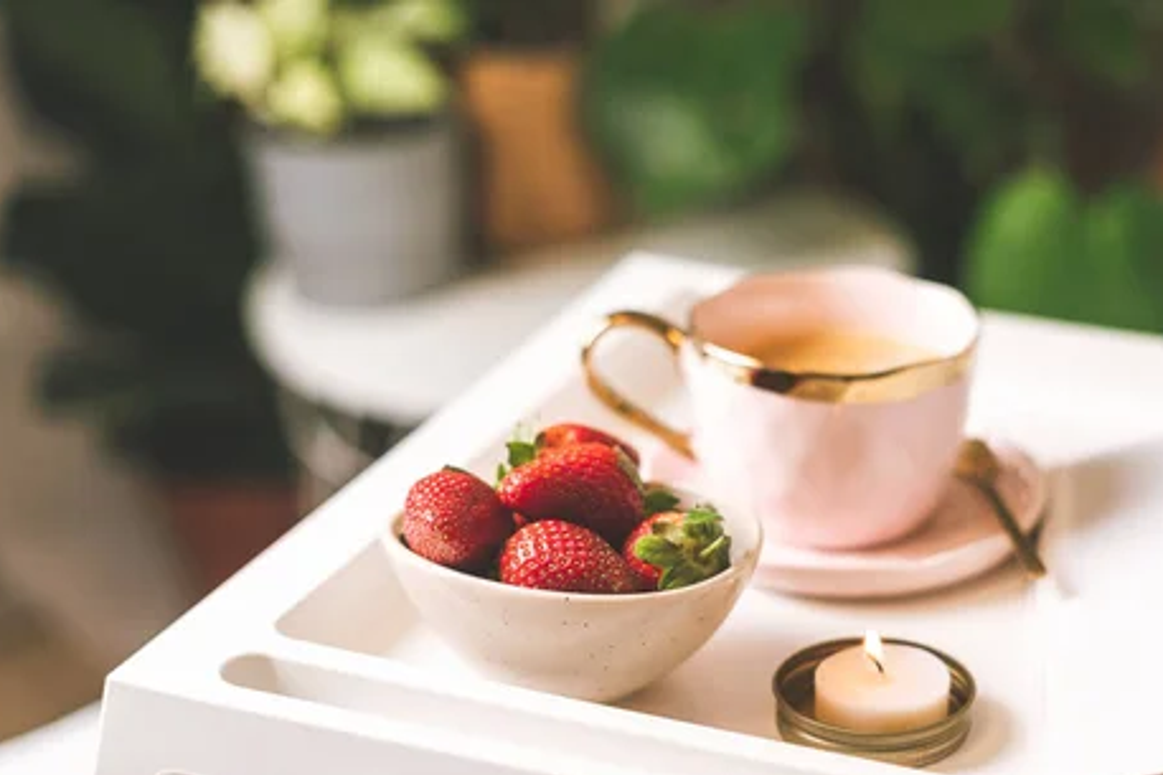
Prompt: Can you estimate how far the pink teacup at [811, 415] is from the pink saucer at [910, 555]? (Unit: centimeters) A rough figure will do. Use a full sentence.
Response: The segment joining the pink saucer at [910, 555] and the pink teacup at [811, 415] has a length of 6 cm.

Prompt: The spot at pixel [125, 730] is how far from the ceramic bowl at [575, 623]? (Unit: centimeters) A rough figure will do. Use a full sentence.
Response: Between the ceramic bowl at [575, 623] and the spot at pixel [125, 730], the distance is 13 cm.

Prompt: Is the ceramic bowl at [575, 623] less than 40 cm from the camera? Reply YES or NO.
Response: NO

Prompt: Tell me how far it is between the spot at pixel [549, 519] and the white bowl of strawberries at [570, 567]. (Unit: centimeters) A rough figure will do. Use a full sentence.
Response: The straight-line distance between the spot at pixel [549, 519] and the white bowl of strawberries at [570, 567] is 3 cm.

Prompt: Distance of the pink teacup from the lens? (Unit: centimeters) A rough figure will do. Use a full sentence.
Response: The range from the camera to the pink teacup is 91 cm.

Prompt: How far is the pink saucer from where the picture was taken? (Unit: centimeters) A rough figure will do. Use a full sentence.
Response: Measured from the camera, the pink saucer is 94 cm away.

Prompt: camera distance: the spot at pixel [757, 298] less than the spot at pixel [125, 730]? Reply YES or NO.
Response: NO

